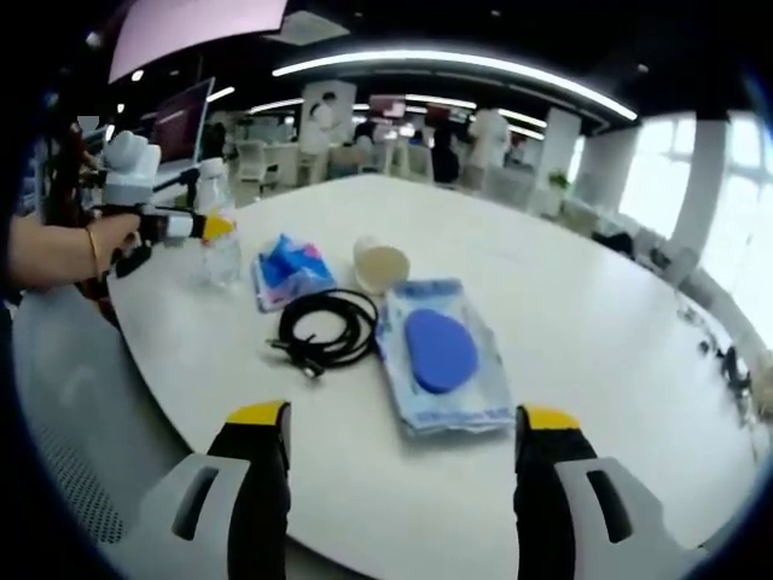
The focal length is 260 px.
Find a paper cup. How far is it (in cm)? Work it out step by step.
Position in the image: (382, 266)
Edge pixels: (354, 265), (408, 265)
Span in pixels = 408 - 354 = 54 px
Physical span ≈ 6.9 cm
Depth = focal length × physical span / span in pixels = 260 × 6.9 / 54 = 33.2 cm
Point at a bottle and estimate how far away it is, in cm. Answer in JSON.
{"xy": [213, 198], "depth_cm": 24.2}
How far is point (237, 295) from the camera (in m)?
0.298
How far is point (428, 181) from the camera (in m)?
2.257
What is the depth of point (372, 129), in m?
2.989
